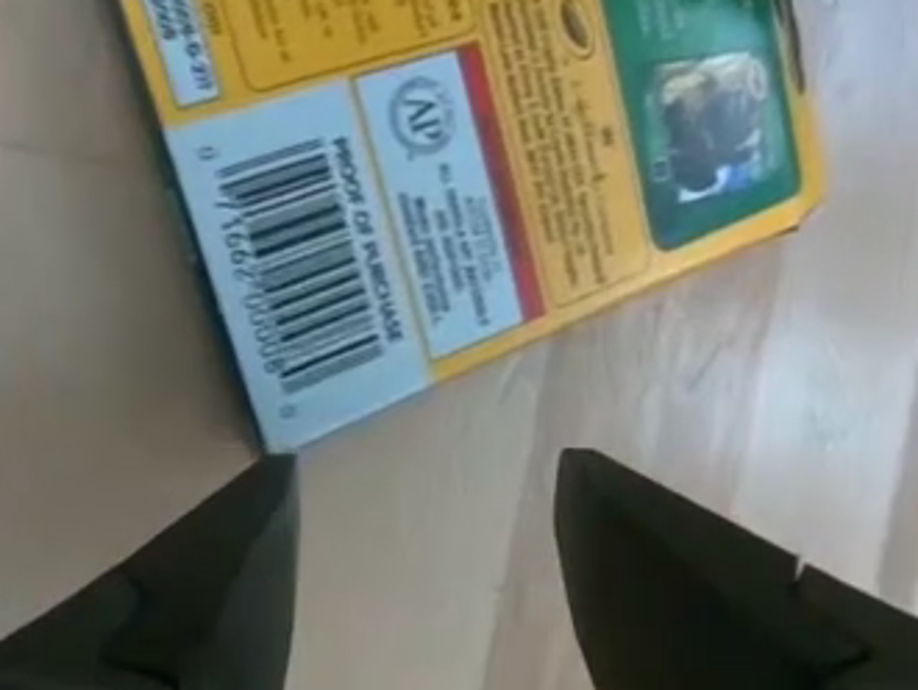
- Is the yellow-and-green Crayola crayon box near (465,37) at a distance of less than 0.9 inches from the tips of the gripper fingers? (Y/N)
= N
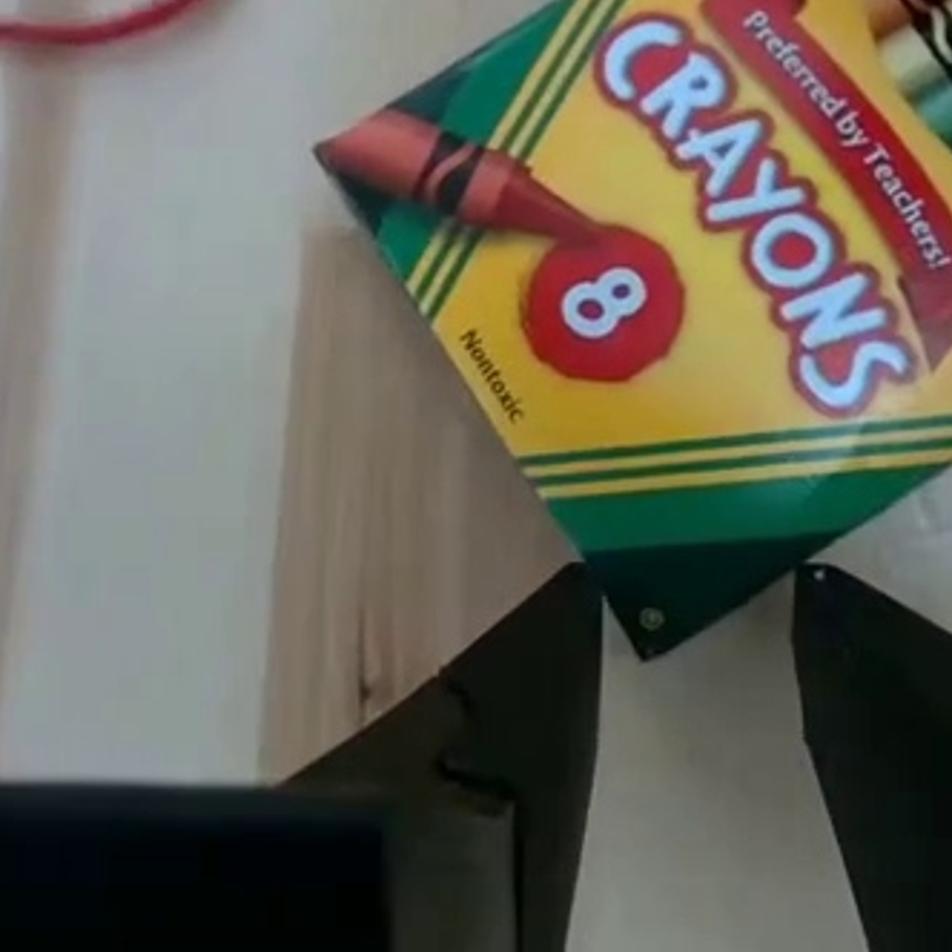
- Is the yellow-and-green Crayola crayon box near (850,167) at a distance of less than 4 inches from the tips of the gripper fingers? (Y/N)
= Y
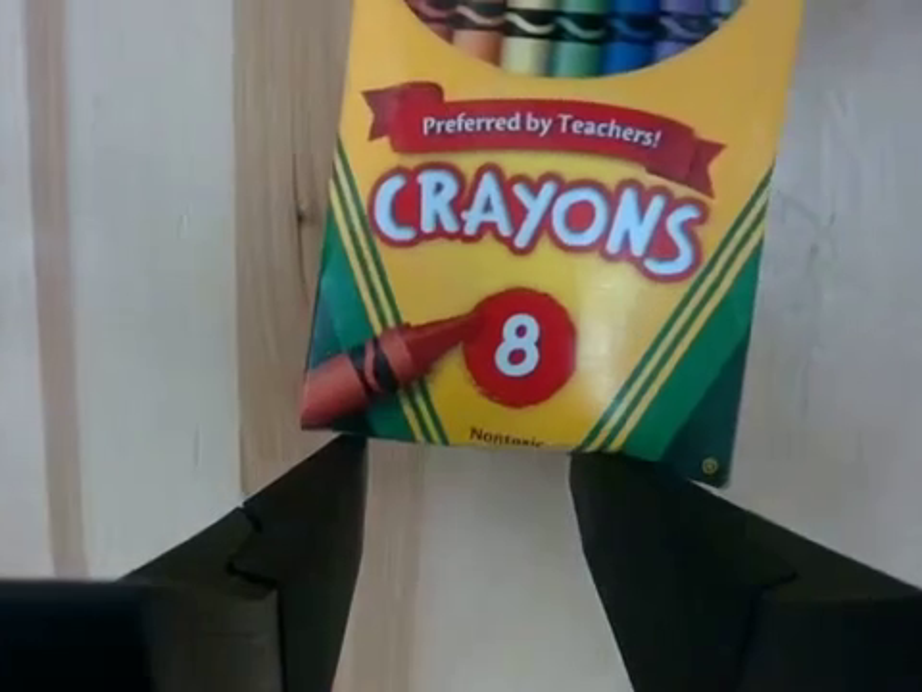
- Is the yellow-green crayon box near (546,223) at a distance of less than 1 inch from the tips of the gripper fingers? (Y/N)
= N
